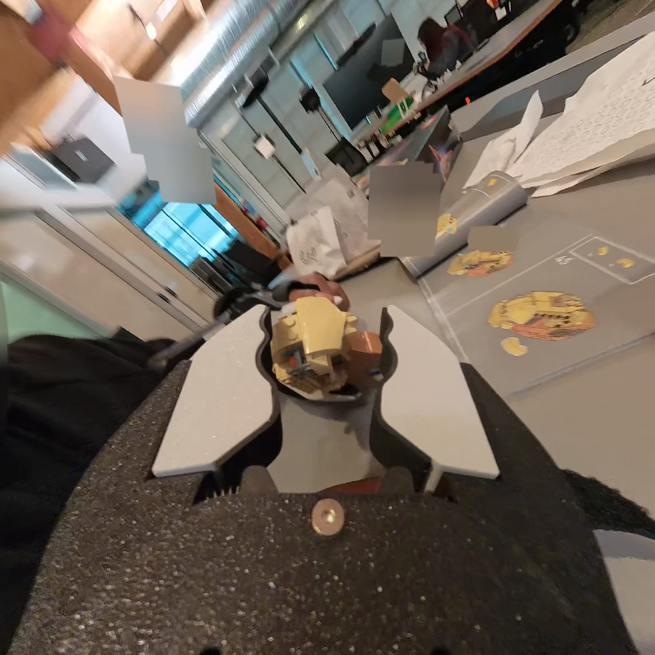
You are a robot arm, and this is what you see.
Input: Please report the distance between the lens and the grey instruction sheet near (553, 358).
Output: 16.4 cm or so.
Input: please estimate depth for the model near (319, 340)
Output: It's 13.5 cm away.
Input: The surface at (44, 482) is how far from the camera?
Output: 21.9 cm from the camera.
Input: Roughly how much farther back than the surface at (542, 279) is the surface at (73, 176)?
Output: 311.7 cm farther.
Input: In this picture, how far from the camera is the surface at (47, 29)?
Output: 214.2 cm.
Input: How far away does the surface at (209, 43) sit from the point where this was shot?
Output: 357.2 cm or so.
Input: Can you measure the grey instruction sheet near (553, 358) to the surface at (353, 212)?
Output: Looks like 36.8 cm.
Input: Would you say the surface at (193, 22) or the surface at (353, 212) is farther from the camera?
Output: My answer is the surface at (193, 22).
